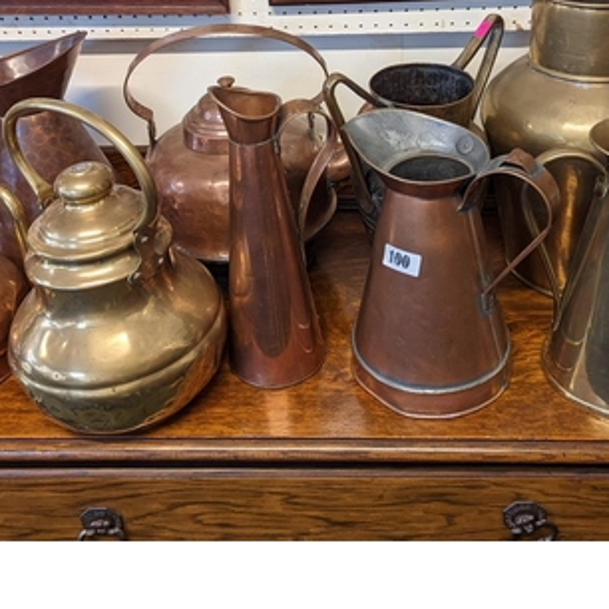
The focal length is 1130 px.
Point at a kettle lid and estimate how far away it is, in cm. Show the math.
Pixel: (86, 215)
Edge pixels: (34, 251), (130, 188)
Size in pixels = √((130 - 34)² + (251 - 188)²) = 115 px
Physical size ≈ 10.7 cm
Distance from the camera = focal length × physical size / size in pixels = 1130 × 10.7 / 115 = 105.1 cm
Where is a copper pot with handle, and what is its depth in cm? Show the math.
Pixel: (207, 154)
Edge pixels: (194, 28), (227, 261)
Size in pixels = √((227 - 194)² + (261 - 28)²) = 235 px
Physical size ≈ 25.3 cm
Distance from the camera = focal length × physical size / size in pixels = 1130 × 25.3 / 235 = 121.7 cm
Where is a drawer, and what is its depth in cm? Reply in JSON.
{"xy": [317, 502], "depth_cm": 115.9}
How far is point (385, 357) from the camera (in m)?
1.130
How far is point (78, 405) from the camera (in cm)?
107.0
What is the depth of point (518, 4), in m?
1.359
